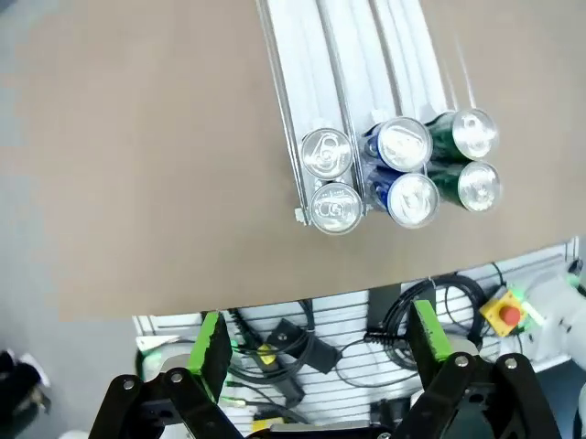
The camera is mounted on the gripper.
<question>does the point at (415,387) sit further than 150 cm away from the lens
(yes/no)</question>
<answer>no</answer>
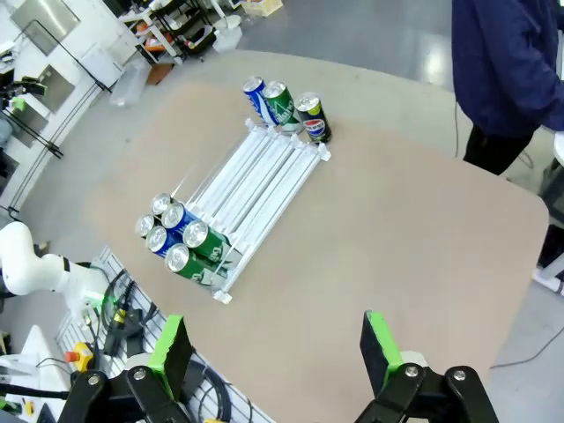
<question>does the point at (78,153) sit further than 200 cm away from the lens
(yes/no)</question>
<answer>yes</answer>
